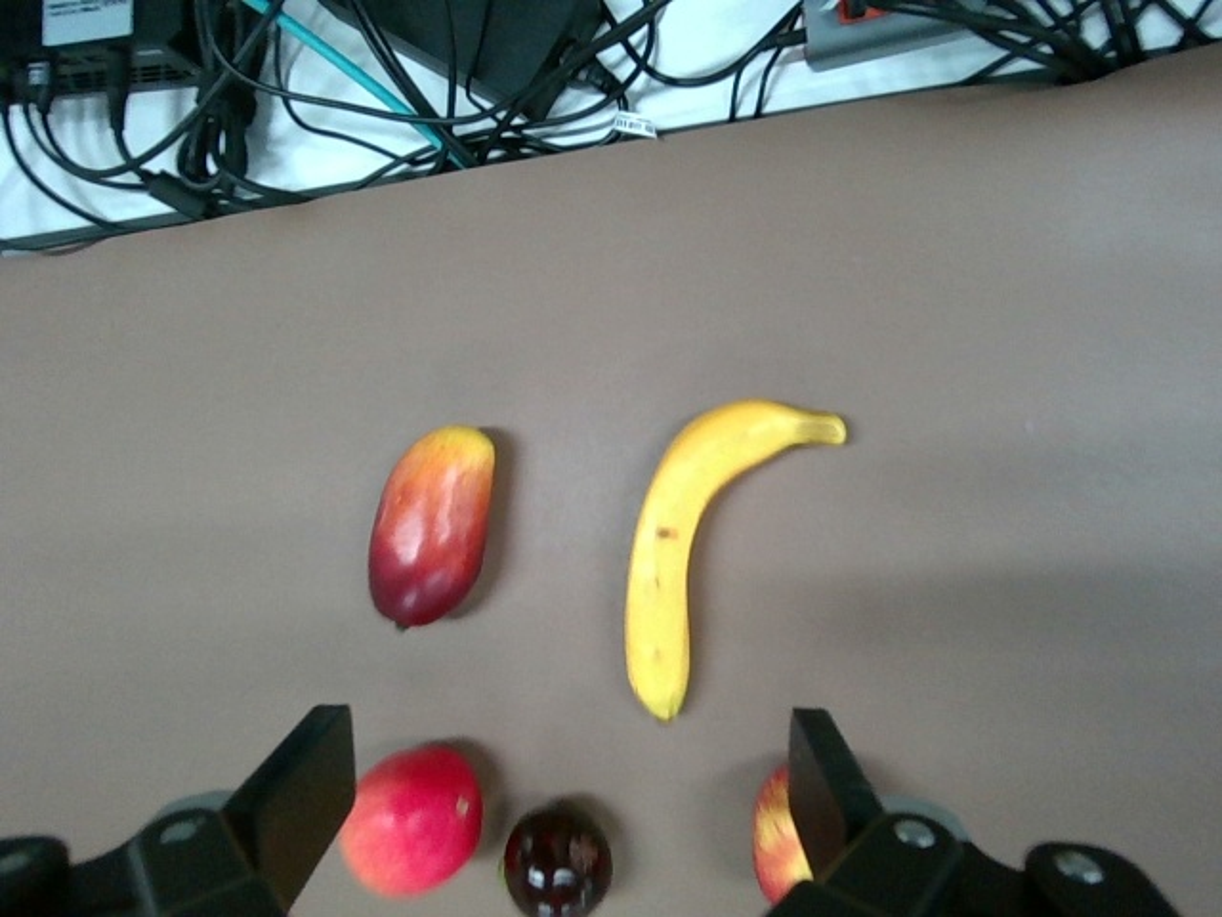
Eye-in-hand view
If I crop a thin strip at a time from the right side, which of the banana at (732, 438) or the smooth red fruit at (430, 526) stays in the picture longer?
the smooth red fruit

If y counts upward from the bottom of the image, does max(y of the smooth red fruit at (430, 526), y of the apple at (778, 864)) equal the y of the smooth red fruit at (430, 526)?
yes

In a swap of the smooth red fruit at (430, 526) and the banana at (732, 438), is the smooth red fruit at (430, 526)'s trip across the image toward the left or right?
right

